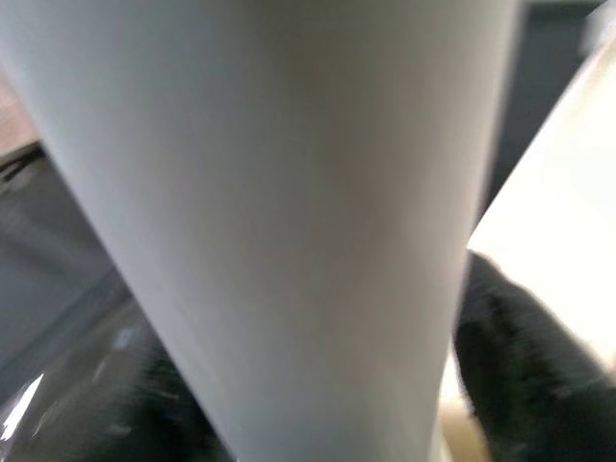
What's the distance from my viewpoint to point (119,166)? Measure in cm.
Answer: about 4.9 cm
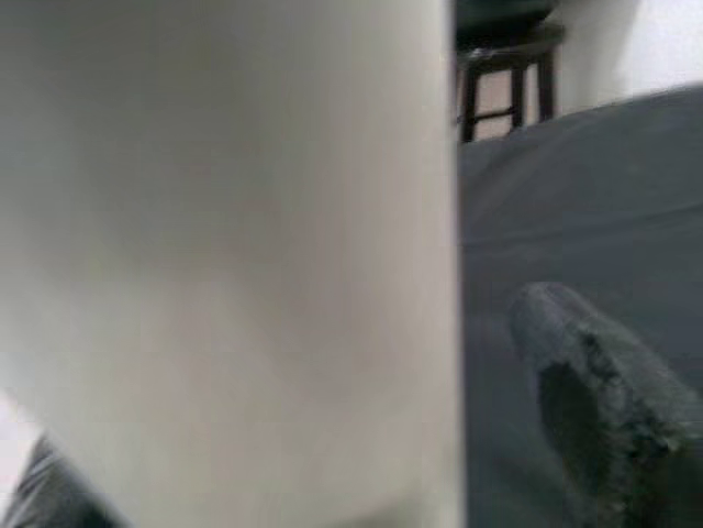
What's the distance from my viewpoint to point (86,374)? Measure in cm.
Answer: about 4.7 cm
